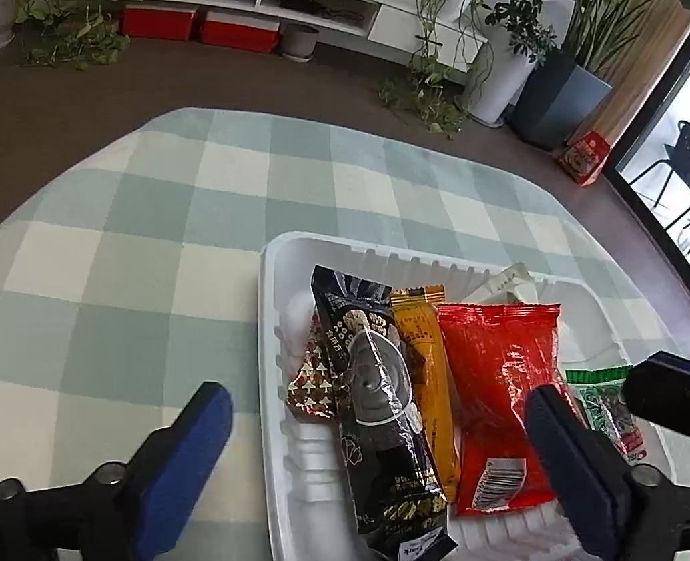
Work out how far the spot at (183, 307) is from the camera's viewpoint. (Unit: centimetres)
The camera is 23.9 cm from the spot at (183, 307).
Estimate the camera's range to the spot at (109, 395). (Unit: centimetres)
About 18.8 cm from the camera.
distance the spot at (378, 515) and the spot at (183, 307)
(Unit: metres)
It comes to 0.163 m.
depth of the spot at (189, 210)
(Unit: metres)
Close to 0.290 m.
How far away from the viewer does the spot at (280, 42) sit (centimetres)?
The depth is 184.7 cm.
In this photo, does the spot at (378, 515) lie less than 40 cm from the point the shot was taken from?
Yes
